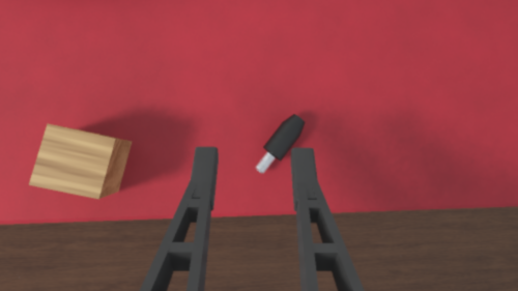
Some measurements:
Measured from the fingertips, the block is 7 cm away.
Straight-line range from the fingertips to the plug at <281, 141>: 5 cm.
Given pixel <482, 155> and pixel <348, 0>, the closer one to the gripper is pixel <348, 0>.
